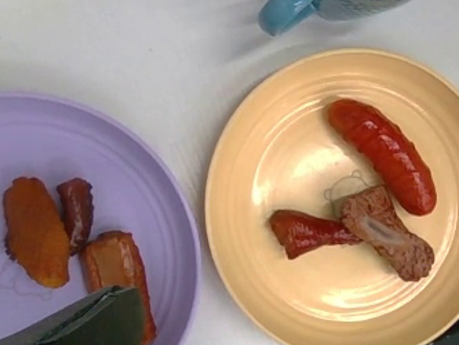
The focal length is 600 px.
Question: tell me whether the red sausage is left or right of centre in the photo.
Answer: right

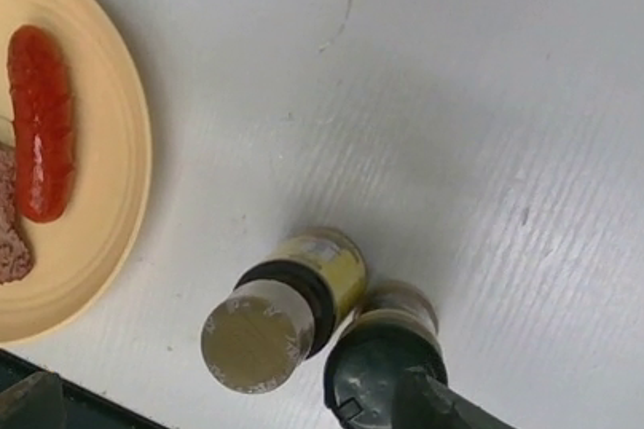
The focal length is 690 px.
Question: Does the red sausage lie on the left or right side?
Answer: left

